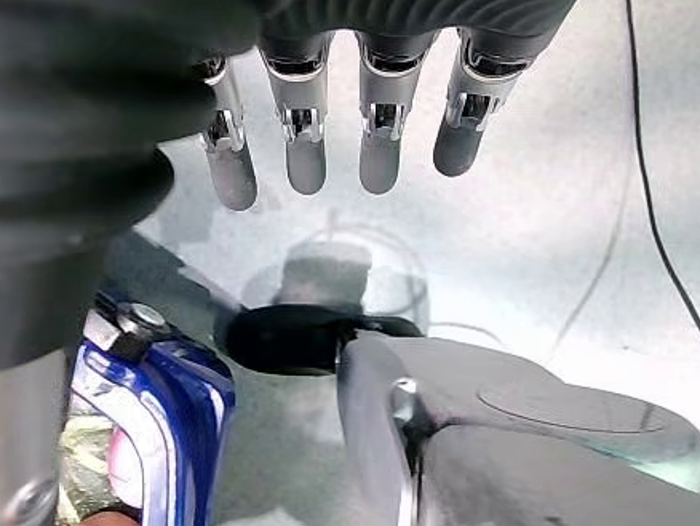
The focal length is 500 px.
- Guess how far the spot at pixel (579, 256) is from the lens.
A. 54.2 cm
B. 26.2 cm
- A. 54.2 cm
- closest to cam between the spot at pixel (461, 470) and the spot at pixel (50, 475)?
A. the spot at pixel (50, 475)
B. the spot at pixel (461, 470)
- A. the spot at pixel (50, 475)
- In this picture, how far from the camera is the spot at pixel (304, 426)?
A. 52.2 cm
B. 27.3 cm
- A. 52.2 cm
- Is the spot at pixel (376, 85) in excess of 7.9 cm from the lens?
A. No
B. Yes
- B. Yes
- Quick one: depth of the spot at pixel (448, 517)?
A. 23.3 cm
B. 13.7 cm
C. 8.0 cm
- B. 13.7 cm
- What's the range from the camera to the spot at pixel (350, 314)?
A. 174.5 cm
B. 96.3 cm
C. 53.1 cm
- C. 53.1 cm
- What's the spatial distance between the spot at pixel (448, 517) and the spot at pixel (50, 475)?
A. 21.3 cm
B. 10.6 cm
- B. 10.6 cm
